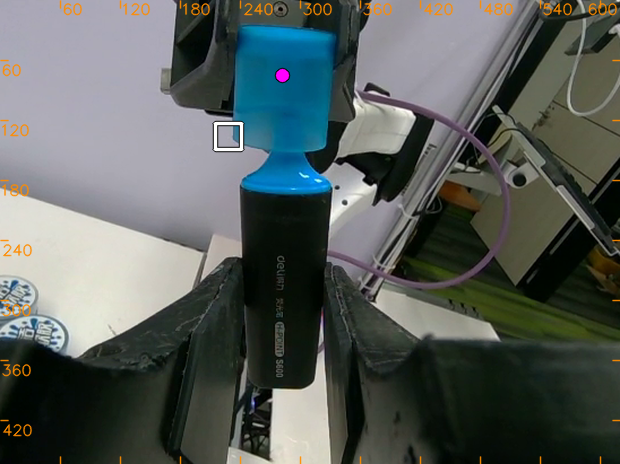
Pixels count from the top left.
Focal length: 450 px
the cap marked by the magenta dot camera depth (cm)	11.2
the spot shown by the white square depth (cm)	70.6
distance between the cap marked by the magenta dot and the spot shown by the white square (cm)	61.8
